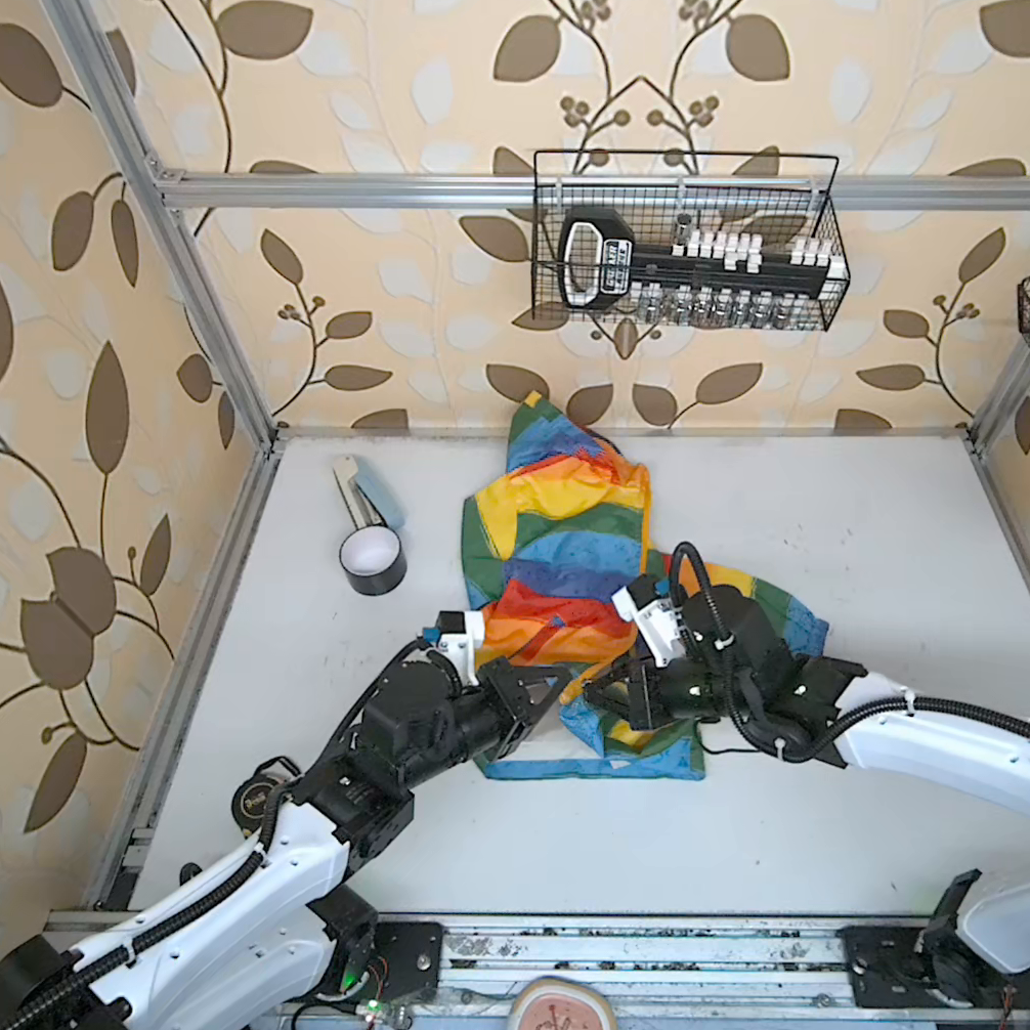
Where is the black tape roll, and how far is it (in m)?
(372, 558), 1.077 m
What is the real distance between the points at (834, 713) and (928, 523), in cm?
64.2
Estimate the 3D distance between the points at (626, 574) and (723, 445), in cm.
32.1
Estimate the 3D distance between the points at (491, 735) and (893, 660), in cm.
55.0
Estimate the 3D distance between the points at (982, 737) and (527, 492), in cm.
70.7
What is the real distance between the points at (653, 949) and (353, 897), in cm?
30.9
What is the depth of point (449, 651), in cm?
75.5
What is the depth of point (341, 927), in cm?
64.4
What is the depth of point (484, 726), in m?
0.696
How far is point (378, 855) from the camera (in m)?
0.617
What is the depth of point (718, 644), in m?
0.625
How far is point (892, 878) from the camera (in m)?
0.814
